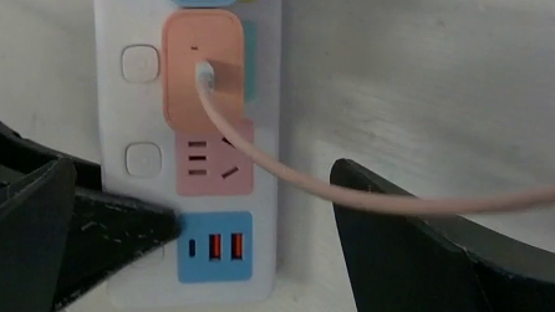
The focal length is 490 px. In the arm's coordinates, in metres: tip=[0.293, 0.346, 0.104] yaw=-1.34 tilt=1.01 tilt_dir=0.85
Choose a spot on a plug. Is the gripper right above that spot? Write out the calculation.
Plug: pixel (198, 36)
Spot straight below the gripper: (344, 137)
Offset right in the image ~ -0.016 m
Offset up in the image ~ 0.042 m
Image right, in the arm's axes = (cos(yaw), sin(yaw)) = (cos(-1.34), sin(-1.34)) = (0.229, -0.973)
Image up, in the arm's axes = (-sin(yaw), cos(yaw)) = (0.973, 0.229)
Move = offset right * image right + offset up * image up = -0.016 * (0.229, -0.973) + 0.042 * (0.973, 0.229) = (0.037, 0.025) m
New position = tip + move = (0.293, 0.346) + (0.037, 0.025) = (0.330, 0.371) m
Length of the move = sqrt(0.037**2 + 0.025**2) = 0.045 m
Lined up (within 0.02 m)? 0.045 >= 0.02, so no
